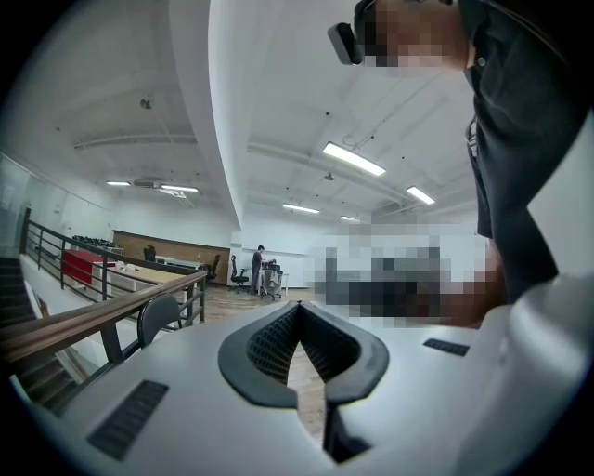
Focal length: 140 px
Measured point to point, the point at 303,239 and the standing person near 257,266 are 7.1 feet apart.
Between the point at 232,201 and the standing person near 257,266, the greater distance from the camera belongs to the standing person near 257,266.
The photo places the point at 368,155 at a depth of 9.2 feet.
